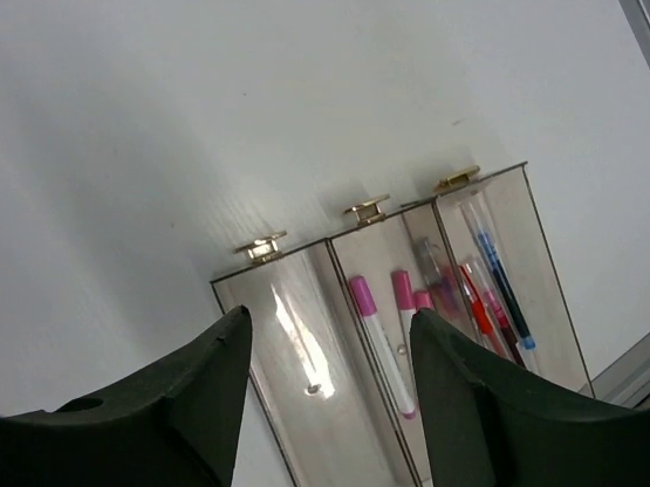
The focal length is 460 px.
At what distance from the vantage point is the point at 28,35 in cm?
32.0

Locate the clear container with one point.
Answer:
(289, 307)

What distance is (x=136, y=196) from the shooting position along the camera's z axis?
1.095 feet

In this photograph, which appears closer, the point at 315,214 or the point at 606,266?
the point at 315,214

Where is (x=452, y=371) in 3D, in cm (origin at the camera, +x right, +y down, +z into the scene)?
(2.7, 2.7, 9.7)

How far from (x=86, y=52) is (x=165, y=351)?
0.219 m

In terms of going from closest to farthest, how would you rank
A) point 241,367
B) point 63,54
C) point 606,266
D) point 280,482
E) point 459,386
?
point 459,386 → point 241,367 → point 63,54 → point 280,482 → point 606,266

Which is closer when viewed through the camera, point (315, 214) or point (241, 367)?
point (241, 367)

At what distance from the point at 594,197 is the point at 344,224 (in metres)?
0.245

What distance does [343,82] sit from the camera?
369 mm

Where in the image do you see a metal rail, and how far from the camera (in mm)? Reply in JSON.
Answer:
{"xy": [649, 359], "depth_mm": 449}

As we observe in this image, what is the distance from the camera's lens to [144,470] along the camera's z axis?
65 millimetres

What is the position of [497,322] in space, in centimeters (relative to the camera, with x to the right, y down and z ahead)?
(14.7, 6.7, 38.6)

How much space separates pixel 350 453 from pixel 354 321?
0.107 m

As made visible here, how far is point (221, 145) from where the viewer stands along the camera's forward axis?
1.140 ft

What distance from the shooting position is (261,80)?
1.165 ft

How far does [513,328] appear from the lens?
39.4cm

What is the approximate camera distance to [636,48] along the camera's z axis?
43.7 centimetres

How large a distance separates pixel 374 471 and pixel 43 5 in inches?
16.63
